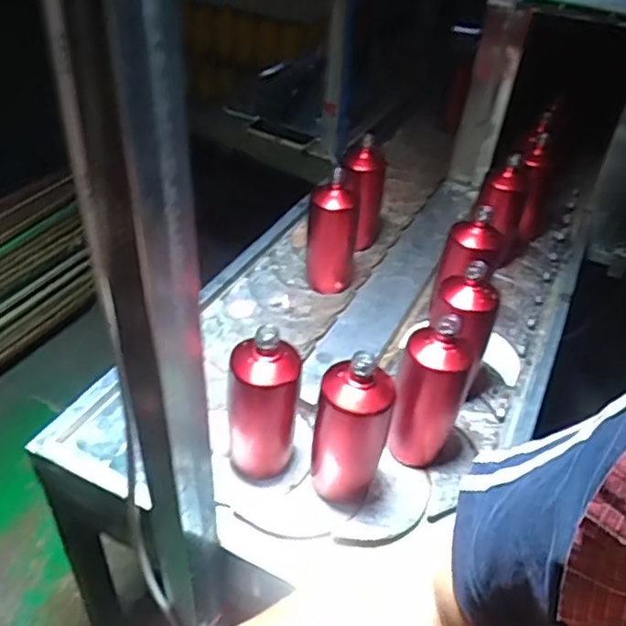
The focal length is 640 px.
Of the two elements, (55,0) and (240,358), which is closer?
(55,0)

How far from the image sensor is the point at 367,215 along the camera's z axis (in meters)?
1.175

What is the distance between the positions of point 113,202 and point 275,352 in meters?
0.347

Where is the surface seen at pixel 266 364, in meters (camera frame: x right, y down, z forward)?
(-0.049, 0.054, 0.672)

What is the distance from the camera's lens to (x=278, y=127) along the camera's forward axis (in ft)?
5.426

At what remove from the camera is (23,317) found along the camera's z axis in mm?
1596

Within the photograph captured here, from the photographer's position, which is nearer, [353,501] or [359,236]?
[353,501]

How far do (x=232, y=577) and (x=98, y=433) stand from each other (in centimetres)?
24.8

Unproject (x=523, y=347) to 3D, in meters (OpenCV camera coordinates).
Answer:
(0.334, 0.055, 1.017)

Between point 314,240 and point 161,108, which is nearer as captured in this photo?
point 161,108

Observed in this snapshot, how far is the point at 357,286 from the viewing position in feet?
3.616

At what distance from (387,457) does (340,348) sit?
201 mm

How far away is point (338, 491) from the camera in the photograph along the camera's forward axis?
74.3 centimetres

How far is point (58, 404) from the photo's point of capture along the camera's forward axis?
68.30 inches

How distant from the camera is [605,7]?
1214 mm

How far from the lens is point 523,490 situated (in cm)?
29.4

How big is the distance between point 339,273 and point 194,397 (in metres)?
0.596

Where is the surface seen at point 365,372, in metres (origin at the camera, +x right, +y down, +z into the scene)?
(0.054, 0.062, 0.662)

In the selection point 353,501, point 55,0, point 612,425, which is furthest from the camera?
point 353,501

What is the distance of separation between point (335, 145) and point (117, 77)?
1204 millimetres

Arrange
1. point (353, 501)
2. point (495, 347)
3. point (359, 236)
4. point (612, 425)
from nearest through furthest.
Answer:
1. point (612, 425)
2. point (353, 501)
3. point (495, 347)
4. point (359, 236)

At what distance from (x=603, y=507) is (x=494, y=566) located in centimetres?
9.3

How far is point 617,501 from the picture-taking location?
21.3 cm
